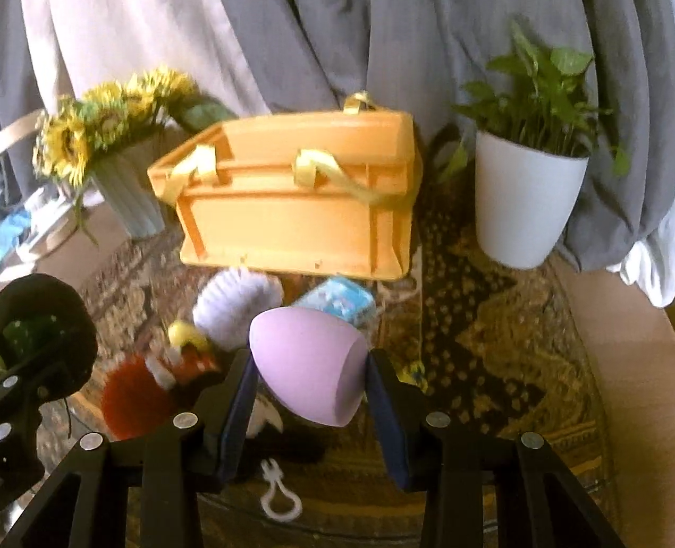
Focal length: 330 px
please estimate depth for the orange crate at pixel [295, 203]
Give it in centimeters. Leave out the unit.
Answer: 32.3
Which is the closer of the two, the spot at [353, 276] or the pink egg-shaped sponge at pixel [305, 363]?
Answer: pink egg-shaped sponge at pixel [305, 363]
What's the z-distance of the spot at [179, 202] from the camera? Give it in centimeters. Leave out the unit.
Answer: 33.8
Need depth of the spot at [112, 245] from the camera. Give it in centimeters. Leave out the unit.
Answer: 48.0
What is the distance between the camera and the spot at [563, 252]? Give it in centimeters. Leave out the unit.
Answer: 37.1
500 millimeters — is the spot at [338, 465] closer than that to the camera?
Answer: yes
